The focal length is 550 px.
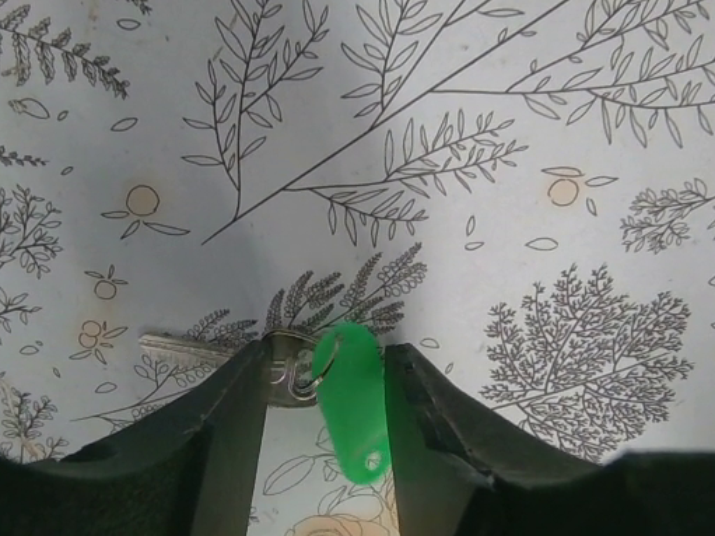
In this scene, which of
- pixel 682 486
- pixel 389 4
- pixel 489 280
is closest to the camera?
pixel 682 486

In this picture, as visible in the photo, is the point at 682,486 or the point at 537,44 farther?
the point at 537,44

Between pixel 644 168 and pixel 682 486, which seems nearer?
pixel 682 486

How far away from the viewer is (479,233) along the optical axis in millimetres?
143

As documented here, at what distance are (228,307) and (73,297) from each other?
4.3 centimetres

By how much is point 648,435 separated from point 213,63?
160 mm

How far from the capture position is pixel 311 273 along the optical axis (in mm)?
145

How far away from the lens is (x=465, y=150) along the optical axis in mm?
136

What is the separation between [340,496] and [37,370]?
3.84 inches

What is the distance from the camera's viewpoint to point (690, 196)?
141 millimetres

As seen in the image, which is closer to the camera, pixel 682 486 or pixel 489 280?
pixel 682 486

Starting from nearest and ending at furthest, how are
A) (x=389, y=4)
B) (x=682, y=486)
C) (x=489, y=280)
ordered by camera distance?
1. (x=682, y=486)
2. (x=389, y=4)
3. (x=489, y=280)

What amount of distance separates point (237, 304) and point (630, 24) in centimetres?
11.8

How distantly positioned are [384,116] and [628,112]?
0.06 m

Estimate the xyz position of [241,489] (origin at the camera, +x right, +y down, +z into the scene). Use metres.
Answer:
(-0.023, 0.043, 0.104)

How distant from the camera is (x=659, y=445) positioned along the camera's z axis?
0.538ft

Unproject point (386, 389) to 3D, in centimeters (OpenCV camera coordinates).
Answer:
(0.8, 3.4, 15.0)

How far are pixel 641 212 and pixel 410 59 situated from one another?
71 mm

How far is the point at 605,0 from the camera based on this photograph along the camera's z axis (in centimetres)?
12.7

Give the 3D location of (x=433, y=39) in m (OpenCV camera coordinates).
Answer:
(0.017, -0.053, 0.128)

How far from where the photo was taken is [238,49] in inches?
5.03

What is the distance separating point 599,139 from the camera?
13.6 cm

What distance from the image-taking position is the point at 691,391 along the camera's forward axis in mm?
158
